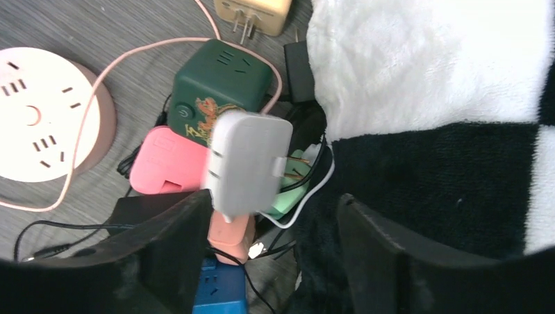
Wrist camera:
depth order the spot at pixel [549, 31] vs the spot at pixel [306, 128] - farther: spot at pixel [306, 128]
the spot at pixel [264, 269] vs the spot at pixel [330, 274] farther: spot at pixel [264, 269]
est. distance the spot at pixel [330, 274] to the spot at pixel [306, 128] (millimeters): 112
